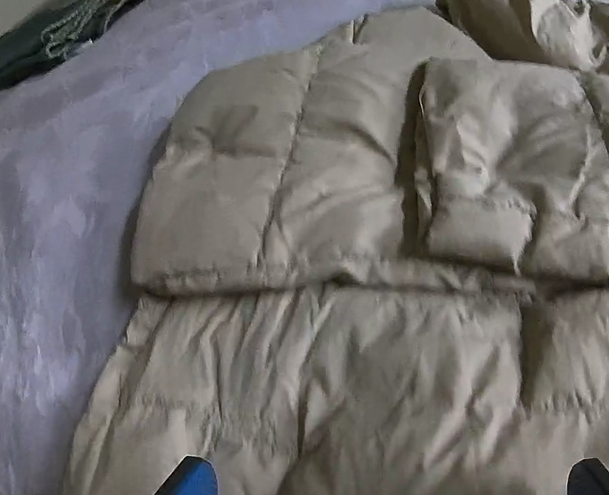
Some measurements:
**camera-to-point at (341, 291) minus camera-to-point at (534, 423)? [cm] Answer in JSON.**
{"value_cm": 6.1}

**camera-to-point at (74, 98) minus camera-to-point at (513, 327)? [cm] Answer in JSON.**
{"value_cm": 24.6}

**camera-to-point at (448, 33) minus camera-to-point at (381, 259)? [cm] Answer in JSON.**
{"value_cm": 7.4}

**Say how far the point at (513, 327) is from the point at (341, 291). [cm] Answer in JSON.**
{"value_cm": 7.5}

